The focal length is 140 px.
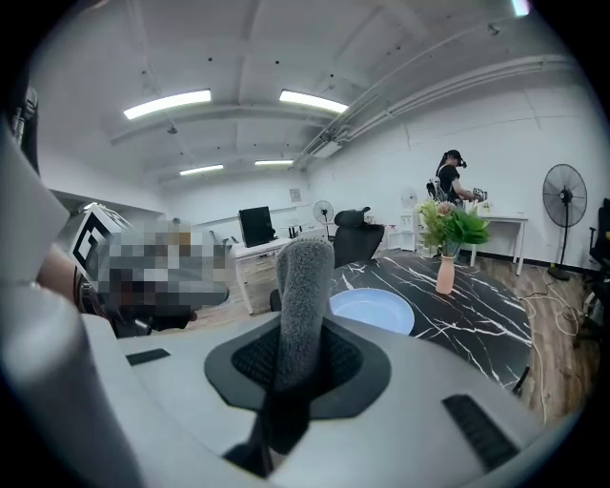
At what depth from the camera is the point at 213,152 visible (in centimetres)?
333.7

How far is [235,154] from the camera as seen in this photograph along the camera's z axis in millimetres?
3610

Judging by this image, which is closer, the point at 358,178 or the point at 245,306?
the point at 245,306

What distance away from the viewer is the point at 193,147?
110.92 inches

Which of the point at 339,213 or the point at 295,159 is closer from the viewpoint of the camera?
the point at 339,213

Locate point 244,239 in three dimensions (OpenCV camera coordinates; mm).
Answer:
(-796, -21, 1776)

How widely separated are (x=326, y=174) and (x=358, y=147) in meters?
1.58

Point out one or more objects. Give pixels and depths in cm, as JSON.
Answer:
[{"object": "grey cloth", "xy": [303, 285], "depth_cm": 8.3}]

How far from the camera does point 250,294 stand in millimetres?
2126

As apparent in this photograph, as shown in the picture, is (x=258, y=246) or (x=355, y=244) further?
(x=258, y=246)

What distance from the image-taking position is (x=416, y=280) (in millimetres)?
478

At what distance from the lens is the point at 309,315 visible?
0.08m

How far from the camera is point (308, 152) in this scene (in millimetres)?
3969

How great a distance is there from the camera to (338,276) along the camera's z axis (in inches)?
26.06

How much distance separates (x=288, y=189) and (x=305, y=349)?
19.116 feet

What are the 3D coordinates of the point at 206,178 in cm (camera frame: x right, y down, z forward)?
(-344.5, -217.2, 415.5)

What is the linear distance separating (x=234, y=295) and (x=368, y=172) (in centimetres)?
399.6

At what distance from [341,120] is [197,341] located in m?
3.98
